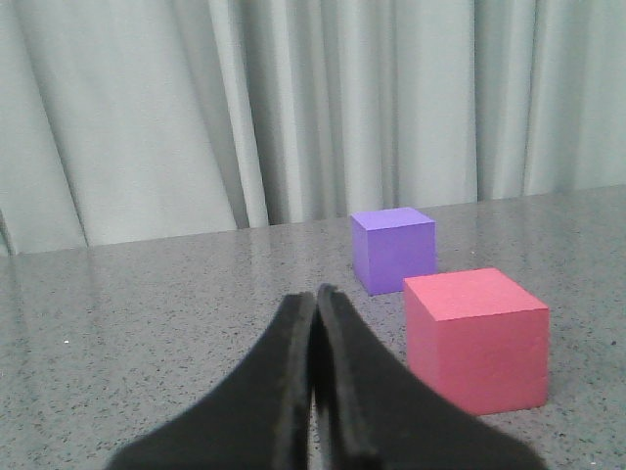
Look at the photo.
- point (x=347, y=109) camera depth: 66 cm
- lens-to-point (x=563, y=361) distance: 30 cm
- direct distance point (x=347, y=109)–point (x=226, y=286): 31 cm
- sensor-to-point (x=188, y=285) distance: 48 cm
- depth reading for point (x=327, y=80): 66 cm
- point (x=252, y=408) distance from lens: 7 cm
